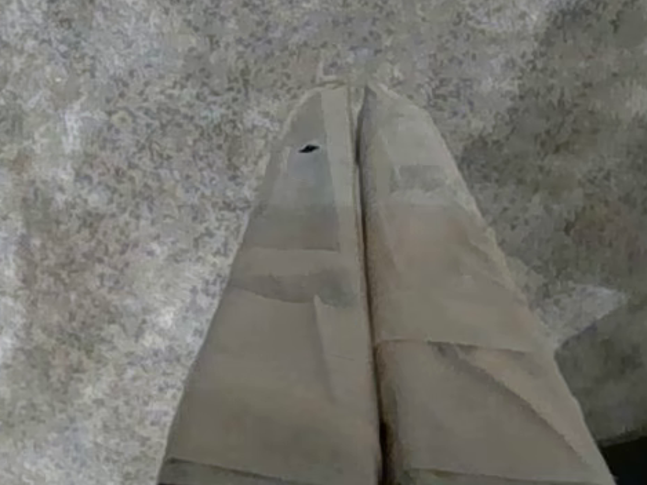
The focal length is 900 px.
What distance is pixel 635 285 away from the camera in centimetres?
52.3

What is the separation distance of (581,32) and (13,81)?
30.3 centimetres

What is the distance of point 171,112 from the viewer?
18.76 inches

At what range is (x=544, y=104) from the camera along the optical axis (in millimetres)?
483

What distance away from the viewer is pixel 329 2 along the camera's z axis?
1.507ft

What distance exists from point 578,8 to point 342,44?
0.405 feet

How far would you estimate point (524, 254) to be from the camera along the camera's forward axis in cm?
51.3

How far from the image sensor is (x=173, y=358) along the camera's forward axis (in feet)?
1.733

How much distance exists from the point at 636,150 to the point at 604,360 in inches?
4.96

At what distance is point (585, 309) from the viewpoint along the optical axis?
52.8cm

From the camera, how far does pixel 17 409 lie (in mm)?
536

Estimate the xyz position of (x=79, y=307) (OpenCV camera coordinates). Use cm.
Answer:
(-14.2, 3.8, 51.5)

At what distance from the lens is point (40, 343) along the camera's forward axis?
52.1 centimetres

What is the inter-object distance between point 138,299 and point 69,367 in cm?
6.1

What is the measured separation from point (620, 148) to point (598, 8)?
77mm

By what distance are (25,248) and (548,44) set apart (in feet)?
1.010

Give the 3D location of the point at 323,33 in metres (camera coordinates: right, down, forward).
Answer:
(-0.001, -0.110, 0.465)

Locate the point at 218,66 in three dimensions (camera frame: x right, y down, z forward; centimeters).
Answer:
(-5.7, -9.4, 46.9)
